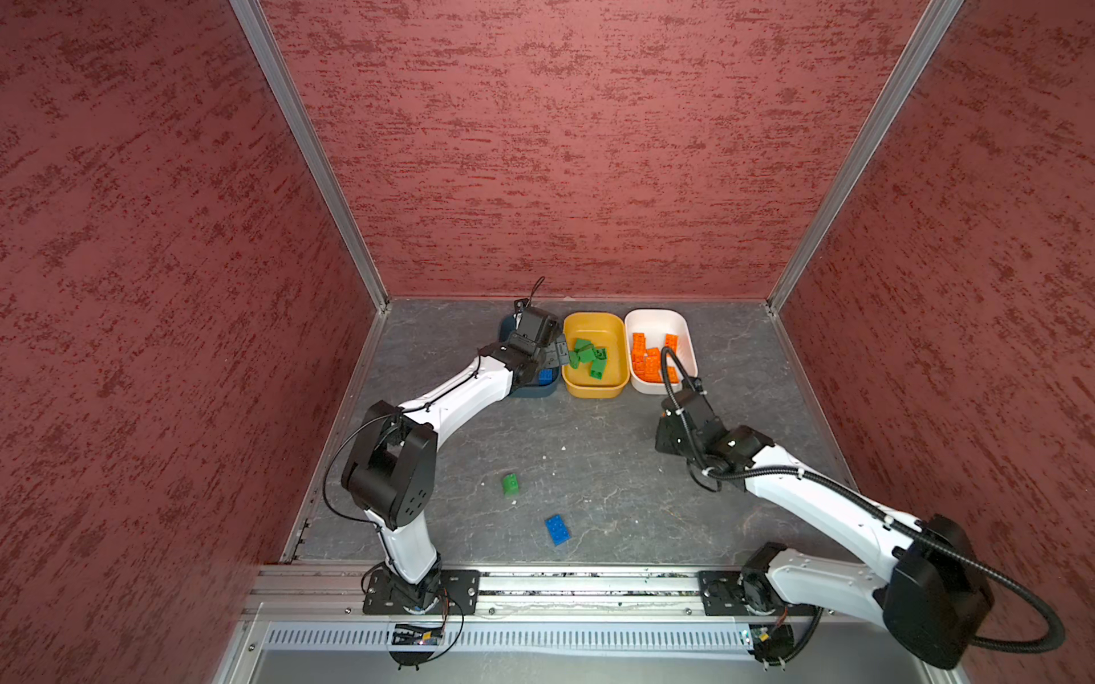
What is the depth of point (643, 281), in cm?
121.5
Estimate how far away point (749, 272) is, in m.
1.189
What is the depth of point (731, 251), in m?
1.128
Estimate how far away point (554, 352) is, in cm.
83.3
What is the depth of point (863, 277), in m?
0.914
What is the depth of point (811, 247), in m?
1.099
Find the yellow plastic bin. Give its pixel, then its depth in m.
(606, 330), 1.139 m
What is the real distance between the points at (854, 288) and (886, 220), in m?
0.160
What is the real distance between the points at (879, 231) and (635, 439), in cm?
68.7
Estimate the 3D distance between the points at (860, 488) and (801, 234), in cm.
63.4
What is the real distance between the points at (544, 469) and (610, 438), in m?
0.170
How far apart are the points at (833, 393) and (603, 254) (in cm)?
68.0
